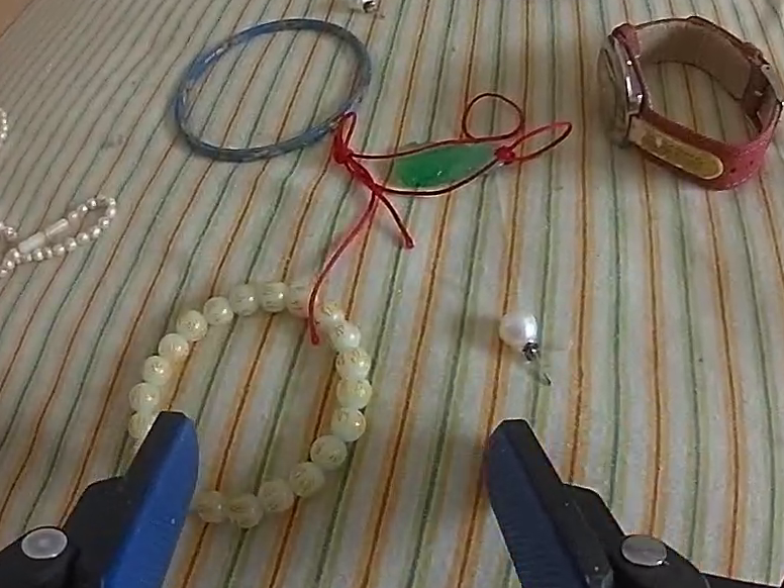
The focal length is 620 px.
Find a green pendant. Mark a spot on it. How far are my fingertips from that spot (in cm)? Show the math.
Where the fingertips would meet: at (337, 433), depth ≈ 12.9 cm
Green pendant: at (459, 160), depth ≈ 17.3 cm
Forward = object depth − fingertip depth = 17.3 − 12.9 = 4.4 cm
Right of the fingertips ≈ 3.5 cm
Down from the fingertips ≈ -6.5 cm
Straight-line distance = √(forward² + right² + down²) = √(4.4² + 3.5² + (-6.5)²) = 8.6 cm
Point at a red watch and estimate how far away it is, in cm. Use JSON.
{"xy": [694, 41], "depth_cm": 16.7}
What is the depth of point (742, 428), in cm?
11.2
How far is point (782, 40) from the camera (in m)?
0.173
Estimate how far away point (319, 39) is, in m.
0.217
